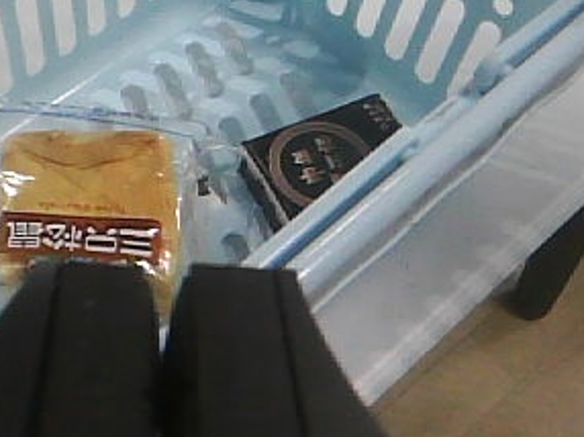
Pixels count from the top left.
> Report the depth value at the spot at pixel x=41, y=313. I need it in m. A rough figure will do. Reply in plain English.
Relative to the camera, the spot at pixel x=41, y=313 sits at a depth of 0.10 m.
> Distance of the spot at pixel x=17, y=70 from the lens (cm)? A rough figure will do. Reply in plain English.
From where the picture was taken, the spot at pixel x=17, y=70 is about 45 cm away.
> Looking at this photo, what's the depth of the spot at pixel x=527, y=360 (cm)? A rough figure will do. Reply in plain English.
Along the camera's viewing axis, the spot at pixel x=527, y=360 is 140 cm out.
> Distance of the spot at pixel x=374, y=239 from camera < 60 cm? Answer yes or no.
yes
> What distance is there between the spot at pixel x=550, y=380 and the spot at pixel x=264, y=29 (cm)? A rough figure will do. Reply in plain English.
Measured in 3D, the distance from the spot at pixel x=550, y=380 to the spot at pixel x=264, y=29 is 99 cm.
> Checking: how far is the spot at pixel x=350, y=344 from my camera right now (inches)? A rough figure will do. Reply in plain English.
In camera coordinates, the spot at pixel x=350, y=344 has a depth of 18 in.
